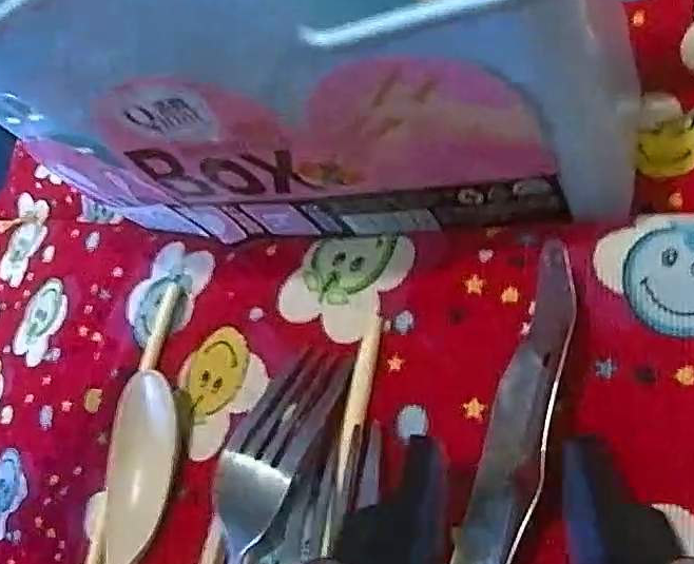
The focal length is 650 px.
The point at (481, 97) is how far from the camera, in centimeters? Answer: 11.6 cm
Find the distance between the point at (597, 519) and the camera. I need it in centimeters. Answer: 8.4 cm
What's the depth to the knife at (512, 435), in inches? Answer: 5.0 in
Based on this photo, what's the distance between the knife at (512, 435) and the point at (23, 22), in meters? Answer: 0.136 m
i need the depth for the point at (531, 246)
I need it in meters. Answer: 0.147 m
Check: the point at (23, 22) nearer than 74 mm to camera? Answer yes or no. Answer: No
